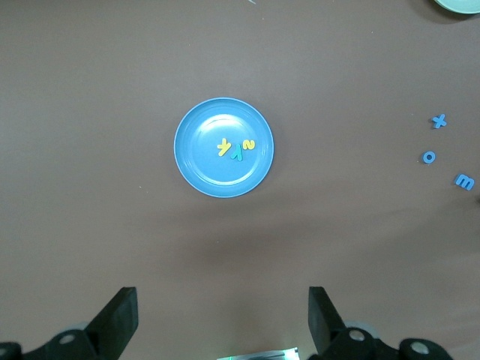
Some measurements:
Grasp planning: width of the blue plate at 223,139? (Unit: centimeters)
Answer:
Just about 19.7 centimeters.
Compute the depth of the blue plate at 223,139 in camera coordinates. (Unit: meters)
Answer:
It's about 0.591 meters away.
